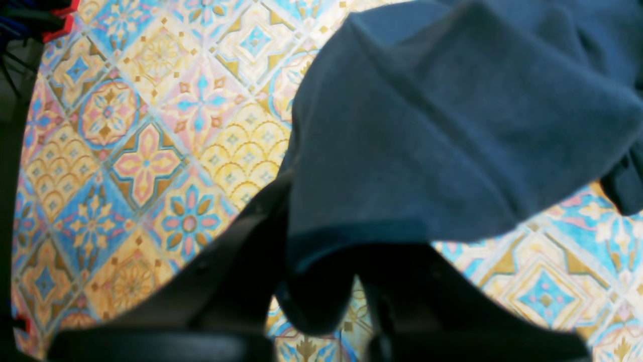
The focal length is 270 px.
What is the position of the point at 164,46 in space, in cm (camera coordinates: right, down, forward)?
(-19.9, -16.9, 33.2)

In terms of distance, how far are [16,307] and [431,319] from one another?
1.579 ft

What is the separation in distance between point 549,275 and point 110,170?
44.5 cm

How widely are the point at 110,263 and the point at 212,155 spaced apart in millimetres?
161

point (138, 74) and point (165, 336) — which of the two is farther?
point (138, 74)

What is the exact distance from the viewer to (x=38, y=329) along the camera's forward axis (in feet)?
0.979

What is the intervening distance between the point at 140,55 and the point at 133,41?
0.027 m

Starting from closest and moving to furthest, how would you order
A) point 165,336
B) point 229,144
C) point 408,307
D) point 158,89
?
point 165,336 < point 408,307 < point 229,144 < point 158,89

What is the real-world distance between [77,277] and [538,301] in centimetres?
44.8

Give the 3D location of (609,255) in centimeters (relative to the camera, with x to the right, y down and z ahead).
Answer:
(21.2, 5.3, 20.1)

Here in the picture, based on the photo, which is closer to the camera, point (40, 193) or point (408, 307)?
point (408, 307)

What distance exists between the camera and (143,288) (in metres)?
0.272

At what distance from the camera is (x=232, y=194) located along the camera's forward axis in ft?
0.890

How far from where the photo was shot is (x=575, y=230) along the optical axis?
20.9 cm

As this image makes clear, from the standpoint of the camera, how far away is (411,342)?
4.3 cm

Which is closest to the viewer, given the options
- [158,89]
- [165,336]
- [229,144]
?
[165,336]

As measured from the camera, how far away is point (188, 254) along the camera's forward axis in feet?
0.880

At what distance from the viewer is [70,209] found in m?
0.320

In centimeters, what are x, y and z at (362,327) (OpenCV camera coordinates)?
(3.0, 11.9, 22.6)

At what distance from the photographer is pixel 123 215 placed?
29.7 centimetres

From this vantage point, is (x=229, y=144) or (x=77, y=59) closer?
(x=229, y=144)

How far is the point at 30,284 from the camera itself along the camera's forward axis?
0.315 m

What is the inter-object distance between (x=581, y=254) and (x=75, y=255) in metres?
0.490
